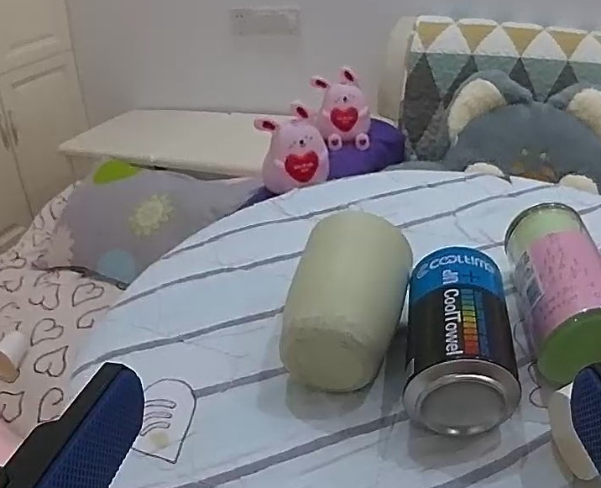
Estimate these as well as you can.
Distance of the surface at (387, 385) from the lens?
Around 32 cm
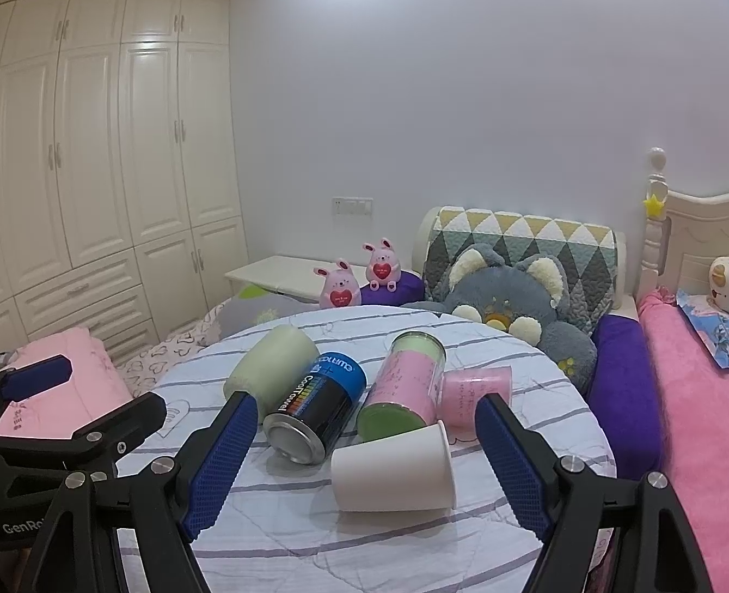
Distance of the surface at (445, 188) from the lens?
Around 128 cm
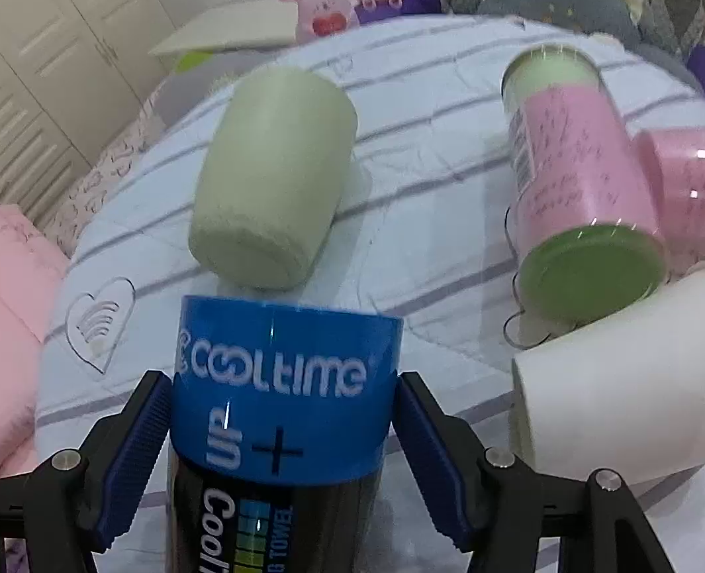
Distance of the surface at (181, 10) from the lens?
Around 149 cm
